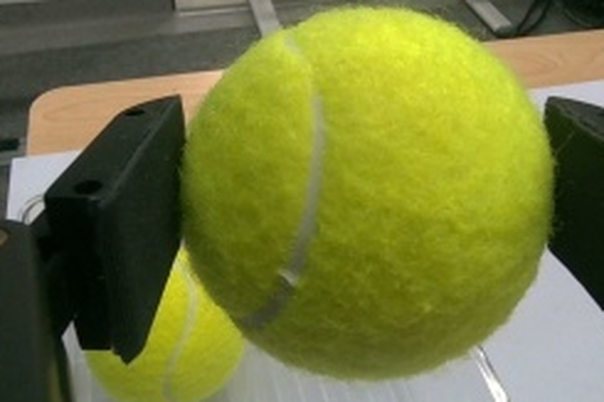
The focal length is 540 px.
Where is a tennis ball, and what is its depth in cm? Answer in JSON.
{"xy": [366, 191], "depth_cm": 8.1}
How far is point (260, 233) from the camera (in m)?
0.087
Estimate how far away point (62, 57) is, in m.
1.487
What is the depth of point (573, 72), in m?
0.501
